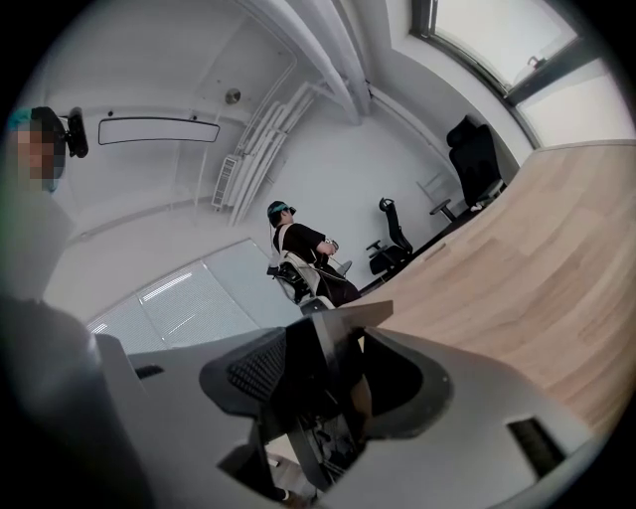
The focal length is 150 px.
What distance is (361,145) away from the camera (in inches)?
68.82

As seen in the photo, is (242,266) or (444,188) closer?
(444,188)

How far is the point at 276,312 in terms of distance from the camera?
7.418 feet

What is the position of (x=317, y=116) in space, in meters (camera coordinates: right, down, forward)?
(-0.048, -2.064, 1.788)

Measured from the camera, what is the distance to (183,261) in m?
1.745

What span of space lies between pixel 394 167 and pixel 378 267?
1325 millimetres

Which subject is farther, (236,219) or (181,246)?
(236,219)

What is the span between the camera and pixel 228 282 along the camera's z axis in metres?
2.043

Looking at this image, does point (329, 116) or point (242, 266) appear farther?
point (242, 266)

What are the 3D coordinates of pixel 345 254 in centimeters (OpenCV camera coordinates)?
(38.5, -1.4, 233.8)

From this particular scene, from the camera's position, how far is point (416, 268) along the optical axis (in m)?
0.549

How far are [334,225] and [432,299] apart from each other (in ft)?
6.569

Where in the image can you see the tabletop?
(526,259)

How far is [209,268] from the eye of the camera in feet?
6.441

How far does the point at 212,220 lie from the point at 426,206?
11.284 feet

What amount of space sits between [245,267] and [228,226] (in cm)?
91.7

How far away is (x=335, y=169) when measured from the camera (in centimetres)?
200.5

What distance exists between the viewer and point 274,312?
2243 millimetres
